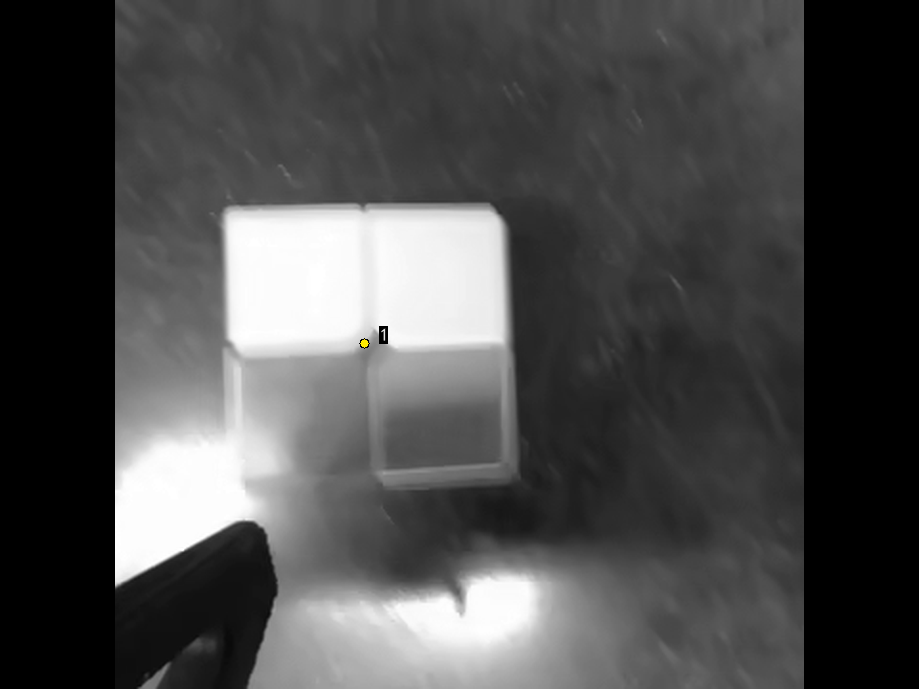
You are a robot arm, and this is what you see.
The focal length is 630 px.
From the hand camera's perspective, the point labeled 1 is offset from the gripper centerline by 1.9 centimeters up.
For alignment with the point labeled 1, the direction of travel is left.
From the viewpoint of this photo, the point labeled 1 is 11.8 centimeters away.
